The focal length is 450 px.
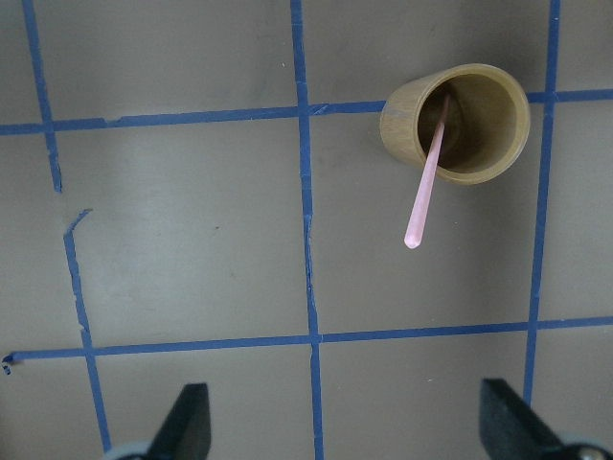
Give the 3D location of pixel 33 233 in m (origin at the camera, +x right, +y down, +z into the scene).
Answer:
(-0.280, 0.003, 0.451)

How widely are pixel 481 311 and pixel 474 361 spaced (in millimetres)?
60

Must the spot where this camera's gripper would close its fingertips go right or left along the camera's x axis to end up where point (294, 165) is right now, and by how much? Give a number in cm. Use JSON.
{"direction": "left", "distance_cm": 2.6}

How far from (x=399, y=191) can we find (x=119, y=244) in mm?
290

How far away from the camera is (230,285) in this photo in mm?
468

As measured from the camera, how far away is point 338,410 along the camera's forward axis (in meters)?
0.506

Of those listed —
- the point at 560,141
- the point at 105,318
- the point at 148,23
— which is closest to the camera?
the point at 148,23

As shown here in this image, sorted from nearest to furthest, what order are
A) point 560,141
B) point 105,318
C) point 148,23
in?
point 148,23
point 560,141
point 105,318

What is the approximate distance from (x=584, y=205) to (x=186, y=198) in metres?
0.405

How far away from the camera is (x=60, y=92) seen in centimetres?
41.9

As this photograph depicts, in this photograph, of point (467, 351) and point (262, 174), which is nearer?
point (262, 174)

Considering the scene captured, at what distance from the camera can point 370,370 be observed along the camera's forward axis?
0.494 metres

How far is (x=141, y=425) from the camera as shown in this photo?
50.6 cm

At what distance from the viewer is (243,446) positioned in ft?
1.689

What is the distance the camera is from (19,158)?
0.433 m

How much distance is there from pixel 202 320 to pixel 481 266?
301mm

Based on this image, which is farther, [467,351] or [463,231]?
[467,351]

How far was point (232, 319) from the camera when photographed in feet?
1.565

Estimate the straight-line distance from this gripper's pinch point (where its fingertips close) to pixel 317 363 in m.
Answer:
0.343

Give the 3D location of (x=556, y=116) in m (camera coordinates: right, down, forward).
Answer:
(0.241, -0.111, 0.432)

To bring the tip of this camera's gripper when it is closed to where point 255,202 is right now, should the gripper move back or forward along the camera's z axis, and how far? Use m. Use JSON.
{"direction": "forward", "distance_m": 0.287}

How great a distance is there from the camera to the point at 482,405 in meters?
0.144

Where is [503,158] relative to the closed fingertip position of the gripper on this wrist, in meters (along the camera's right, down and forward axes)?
(0.128, -0.109, 0.159)

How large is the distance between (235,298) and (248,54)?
24.4cm

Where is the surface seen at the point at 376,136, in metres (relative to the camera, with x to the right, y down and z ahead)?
(0.067, -0.091, 0.434)

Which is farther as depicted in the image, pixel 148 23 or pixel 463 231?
pixel 463 231

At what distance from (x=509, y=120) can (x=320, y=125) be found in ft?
0.565
